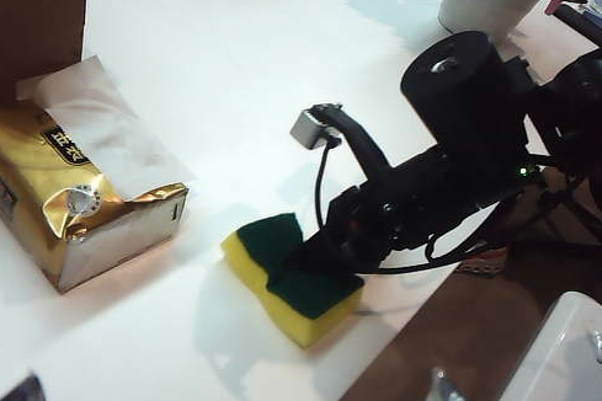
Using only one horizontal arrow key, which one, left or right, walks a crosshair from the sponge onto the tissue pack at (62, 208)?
left
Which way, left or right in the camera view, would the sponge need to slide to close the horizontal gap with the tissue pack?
left
